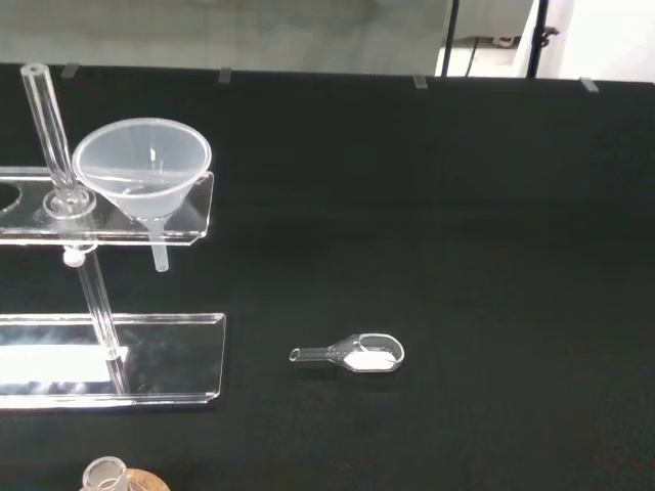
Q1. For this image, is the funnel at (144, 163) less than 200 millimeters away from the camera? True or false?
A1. false

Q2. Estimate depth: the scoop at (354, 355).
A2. around 584 millimeters

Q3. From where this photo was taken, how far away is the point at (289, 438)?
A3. around 526 millimeters

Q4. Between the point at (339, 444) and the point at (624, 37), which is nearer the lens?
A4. the point at (339, 444)

